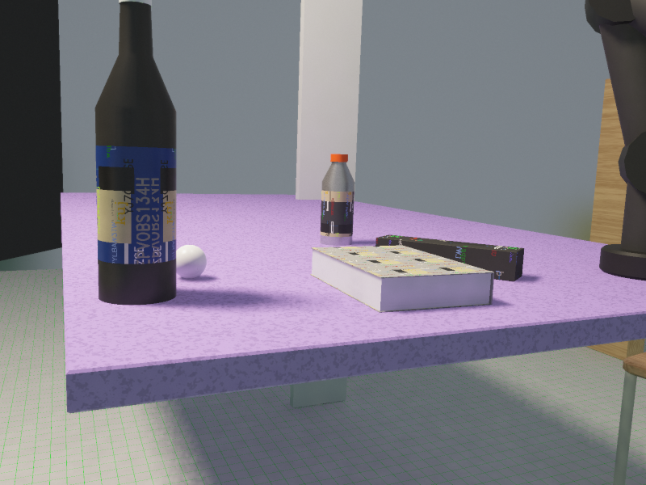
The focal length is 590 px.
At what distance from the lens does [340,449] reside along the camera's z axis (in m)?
1.944

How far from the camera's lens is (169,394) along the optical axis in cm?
42.1

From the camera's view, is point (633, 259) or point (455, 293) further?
point (633, 259)

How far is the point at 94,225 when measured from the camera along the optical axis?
1169 mm

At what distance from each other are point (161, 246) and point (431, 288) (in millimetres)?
269

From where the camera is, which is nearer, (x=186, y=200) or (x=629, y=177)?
(x=629, y=177)

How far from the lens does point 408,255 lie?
2.309ft

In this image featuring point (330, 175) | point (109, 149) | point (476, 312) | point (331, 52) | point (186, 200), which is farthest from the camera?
point (331, 52)

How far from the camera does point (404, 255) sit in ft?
2.325

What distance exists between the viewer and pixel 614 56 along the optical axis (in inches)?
31.47

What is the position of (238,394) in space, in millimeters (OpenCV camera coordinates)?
(-336, 607, 2359)

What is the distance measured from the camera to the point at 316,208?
1787 millimetres

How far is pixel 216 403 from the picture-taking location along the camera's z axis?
2267mm

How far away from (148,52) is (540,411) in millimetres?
2180

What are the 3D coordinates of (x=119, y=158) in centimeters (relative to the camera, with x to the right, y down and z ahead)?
(-18.9, -7.7, 54.8)

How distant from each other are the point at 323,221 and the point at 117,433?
1.380 metres

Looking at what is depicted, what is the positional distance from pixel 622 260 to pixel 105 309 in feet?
2.157
